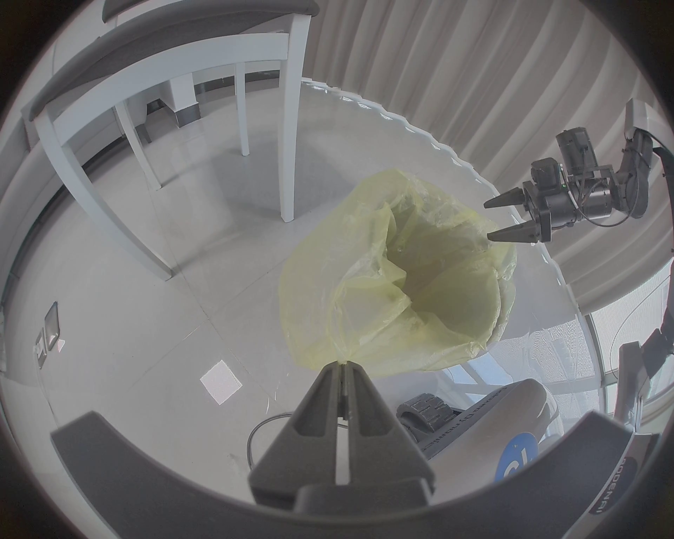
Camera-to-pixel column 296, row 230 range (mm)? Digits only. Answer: 450
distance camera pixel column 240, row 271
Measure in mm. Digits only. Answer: 375
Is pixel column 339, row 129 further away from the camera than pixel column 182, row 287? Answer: yes
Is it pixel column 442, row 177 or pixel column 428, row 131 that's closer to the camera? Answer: pixel column 442, row 177
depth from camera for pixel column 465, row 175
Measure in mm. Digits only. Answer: 884
